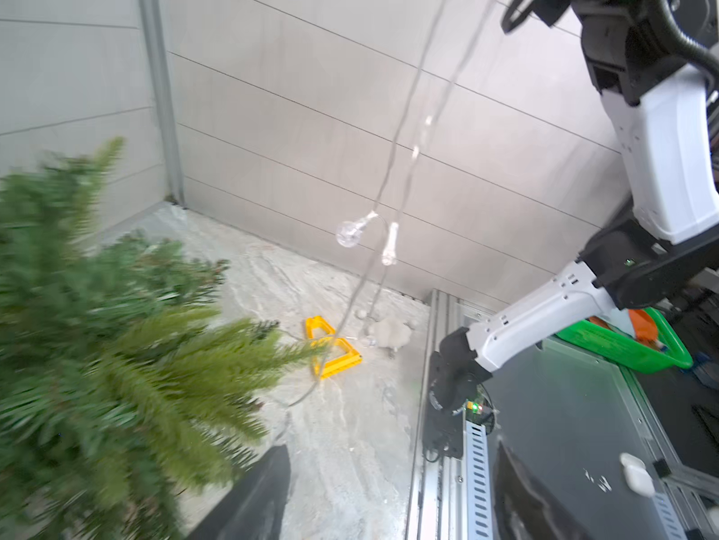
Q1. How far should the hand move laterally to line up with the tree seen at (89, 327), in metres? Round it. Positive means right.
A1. -0.18

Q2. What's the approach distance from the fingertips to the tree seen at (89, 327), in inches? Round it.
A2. 3

